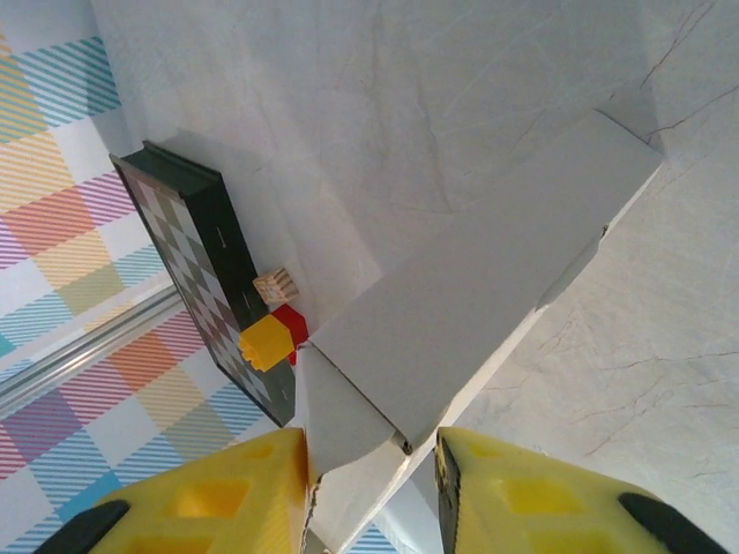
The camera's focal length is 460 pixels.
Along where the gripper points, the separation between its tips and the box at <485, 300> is 0.020 m.
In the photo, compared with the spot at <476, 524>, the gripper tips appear higher.
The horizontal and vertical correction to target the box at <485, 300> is 0.025 m to the right and 0.024 m up.
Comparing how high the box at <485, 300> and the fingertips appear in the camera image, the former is higher.
